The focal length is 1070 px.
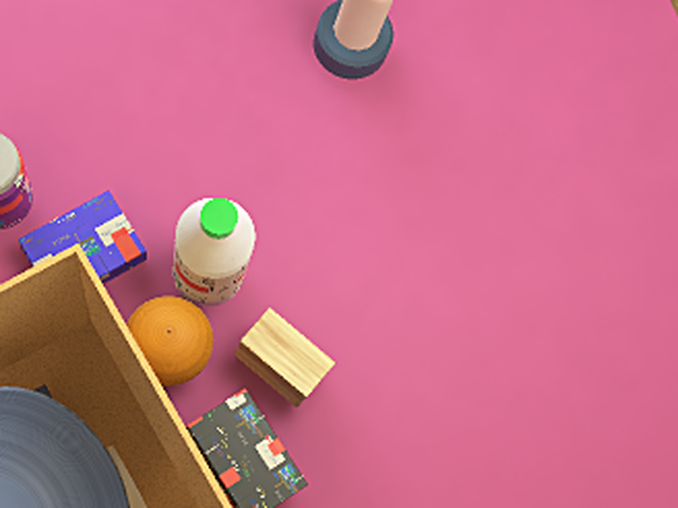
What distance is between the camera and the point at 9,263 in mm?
956

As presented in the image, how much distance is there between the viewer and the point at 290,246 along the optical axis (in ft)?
3.31

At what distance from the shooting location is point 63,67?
1.02 metres

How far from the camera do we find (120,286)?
96.8 cm

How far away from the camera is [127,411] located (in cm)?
93.3

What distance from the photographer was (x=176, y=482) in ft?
3.03
